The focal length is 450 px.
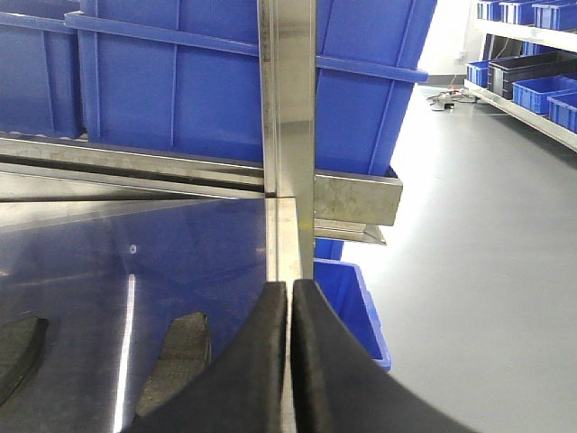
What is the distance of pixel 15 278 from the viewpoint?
0.413 meters

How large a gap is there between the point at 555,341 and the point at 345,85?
1.463 metres

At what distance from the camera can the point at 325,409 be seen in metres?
0.064

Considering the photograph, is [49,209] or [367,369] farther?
[49,209]

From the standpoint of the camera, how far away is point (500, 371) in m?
1.471

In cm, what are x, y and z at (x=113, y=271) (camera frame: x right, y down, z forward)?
(-16.5, 6.6, 42.2)

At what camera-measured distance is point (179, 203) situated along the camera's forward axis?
559 mm

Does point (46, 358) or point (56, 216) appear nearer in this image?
point (46, 358)

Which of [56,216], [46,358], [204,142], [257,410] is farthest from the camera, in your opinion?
[204,142]

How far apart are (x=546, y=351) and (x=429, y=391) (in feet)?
1.573

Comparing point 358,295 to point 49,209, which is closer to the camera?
point 49,209

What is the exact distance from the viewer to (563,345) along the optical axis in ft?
5.154

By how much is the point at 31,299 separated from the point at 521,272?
203.7 cm

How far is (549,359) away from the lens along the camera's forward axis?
1512mm

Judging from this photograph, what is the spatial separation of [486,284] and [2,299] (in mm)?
1880

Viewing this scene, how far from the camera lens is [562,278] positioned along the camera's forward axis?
1935mm

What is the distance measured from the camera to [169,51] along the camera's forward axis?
0.579m

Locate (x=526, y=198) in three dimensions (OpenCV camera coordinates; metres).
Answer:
(1.398, -0.018, 2.638)

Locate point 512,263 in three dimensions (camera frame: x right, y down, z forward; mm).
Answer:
(1015, 281, 2038)

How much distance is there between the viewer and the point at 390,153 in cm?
66.5

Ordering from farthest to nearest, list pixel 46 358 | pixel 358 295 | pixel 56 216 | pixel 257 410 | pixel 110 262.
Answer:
pixel 358 295 → pixel 56 216 → pixel 110 262 → pixel 46 358 → pixel 257 410

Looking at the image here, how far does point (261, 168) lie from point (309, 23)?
0.669 feet

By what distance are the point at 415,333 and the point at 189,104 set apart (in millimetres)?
1331
